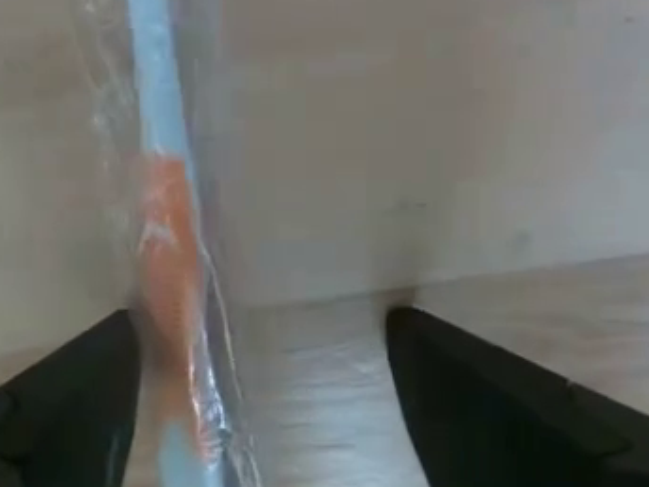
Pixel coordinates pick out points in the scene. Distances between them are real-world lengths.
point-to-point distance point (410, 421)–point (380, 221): 3.4 cm
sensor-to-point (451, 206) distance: 10.0 cm
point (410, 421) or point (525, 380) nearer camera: Point (525, 380)
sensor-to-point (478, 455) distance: 8.6 cm
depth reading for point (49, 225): 9.5 cm
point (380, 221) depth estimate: 10.0 cm
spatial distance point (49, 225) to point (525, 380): 7.3 cm
